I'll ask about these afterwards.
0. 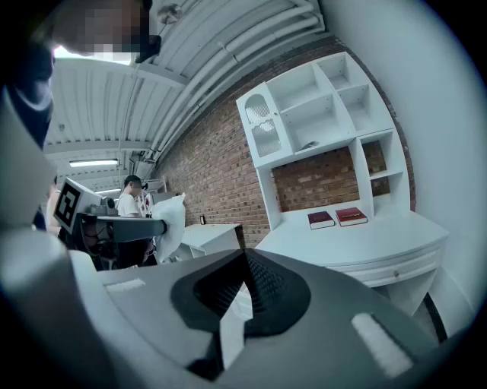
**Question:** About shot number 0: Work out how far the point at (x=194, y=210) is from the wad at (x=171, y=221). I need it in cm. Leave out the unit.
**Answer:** 207

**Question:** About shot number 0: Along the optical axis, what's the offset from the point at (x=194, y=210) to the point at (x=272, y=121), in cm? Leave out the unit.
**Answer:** -131

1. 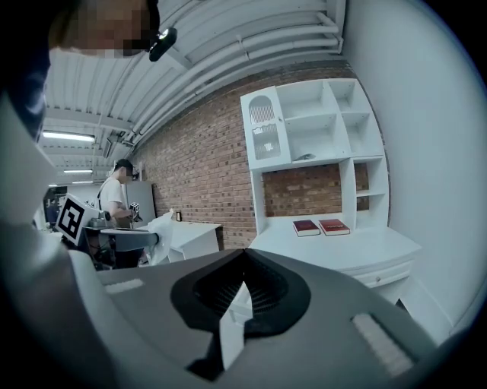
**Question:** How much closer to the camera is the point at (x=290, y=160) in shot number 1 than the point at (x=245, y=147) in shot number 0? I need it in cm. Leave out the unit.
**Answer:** 53

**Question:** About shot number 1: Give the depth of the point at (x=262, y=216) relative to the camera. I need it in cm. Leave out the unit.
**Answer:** 98

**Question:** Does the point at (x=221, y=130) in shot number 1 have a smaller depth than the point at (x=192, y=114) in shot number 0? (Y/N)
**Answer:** Y

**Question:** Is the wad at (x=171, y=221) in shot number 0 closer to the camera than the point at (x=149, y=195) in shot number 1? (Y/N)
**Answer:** Y

